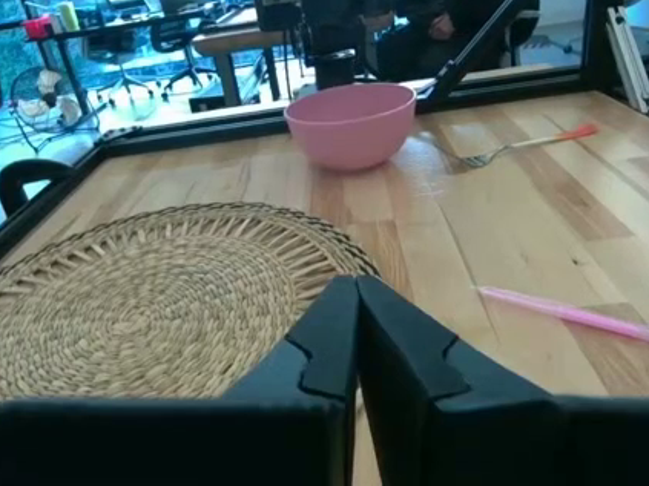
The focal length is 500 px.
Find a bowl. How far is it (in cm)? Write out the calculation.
Position in the image: (350, 123)
Endpoints: (294, 135), (413, 120)
Span in pixels = sqrt((413 - 294)^2 + (135 - 120)^2) = 120 px
Physical span ≈ 13.1 cm
Distance from the camera = focal length * physical span / span in pixels = 500 * 13.1 / 120 = 54.6 cm
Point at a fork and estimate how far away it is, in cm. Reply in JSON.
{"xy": [480, 161], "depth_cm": 54.6}
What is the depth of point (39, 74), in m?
4.248
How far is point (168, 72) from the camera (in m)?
4.338
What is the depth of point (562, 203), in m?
0.445
